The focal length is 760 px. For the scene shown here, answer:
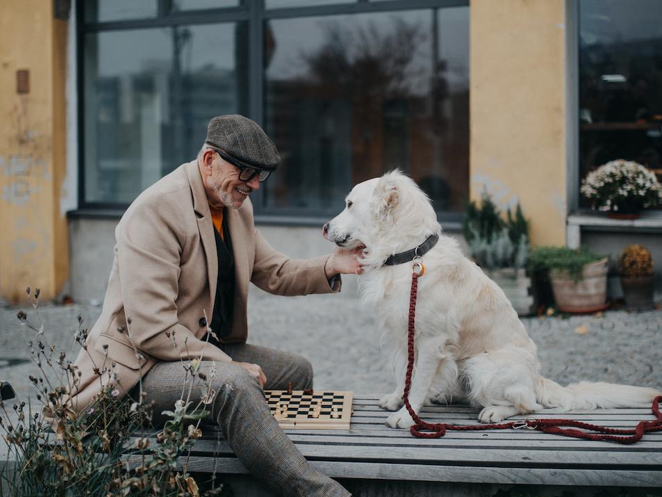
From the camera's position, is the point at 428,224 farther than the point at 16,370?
No

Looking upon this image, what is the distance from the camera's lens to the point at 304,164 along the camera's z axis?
9.96 m

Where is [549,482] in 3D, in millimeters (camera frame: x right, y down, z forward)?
(848, 905, 2893)

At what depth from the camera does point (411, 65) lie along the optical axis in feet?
31.1

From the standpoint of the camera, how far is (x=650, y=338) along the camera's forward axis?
646 centimetres

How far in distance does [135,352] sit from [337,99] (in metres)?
7.21

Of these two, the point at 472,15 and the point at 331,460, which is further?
the point at 472,15

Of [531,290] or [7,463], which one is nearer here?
[7,463]

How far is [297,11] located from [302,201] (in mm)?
2340

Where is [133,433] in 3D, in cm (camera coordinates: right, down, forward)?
(-81, 76, 314)

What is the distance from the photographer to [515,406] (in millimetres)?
3419

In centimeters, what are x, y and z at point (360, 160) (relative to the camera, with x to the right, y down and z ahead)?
(38, -113, 980)

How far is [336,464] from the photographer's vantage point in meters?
2.99

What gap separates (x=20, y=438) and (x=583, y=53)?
7.69m

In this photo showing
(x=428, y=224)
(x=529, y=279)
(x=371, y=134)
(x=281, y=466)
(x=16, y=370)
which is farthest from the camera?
(x=371, y=134)

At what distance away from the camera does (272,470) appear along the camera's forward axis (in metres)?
2.89

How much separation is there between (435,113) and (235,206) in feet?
20.9

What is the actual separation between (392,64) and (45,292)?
514cm

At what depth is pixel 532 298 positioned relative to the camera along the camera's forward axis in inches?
295

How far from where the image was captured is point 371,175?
9.75 m

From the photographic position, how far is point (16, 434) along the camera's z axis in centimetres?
270

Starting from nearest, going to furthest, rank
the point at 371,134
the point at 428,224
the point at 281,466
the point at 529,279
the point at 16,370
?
the point at 281,466 → the point at 428,224 → the point at 16,370 → the point at 529,279 → the point at 371,134

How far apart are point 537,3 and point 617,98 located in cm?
168
